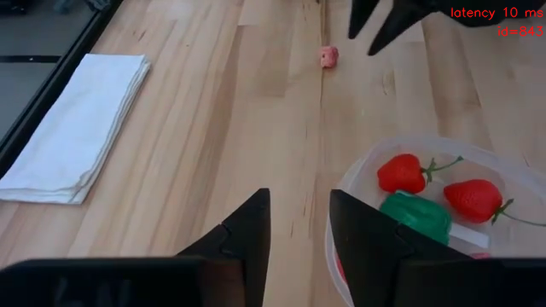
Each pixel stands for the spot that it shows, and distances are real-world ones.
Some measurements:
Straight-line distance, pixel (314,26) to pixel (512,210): 35 centimetres.
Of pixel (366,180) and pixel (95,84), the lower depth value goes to pixel (366,180).
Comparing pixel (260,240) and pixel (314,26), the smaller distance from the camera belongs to pixel (260,240).
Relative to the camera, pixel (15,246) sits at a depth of 30 centimetres.
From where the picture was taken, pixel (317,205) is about 29 centimetres away.
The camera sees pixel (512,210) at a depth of 24 centimetres.
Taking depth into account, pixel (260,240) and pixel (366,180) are 24 centimetres apart.
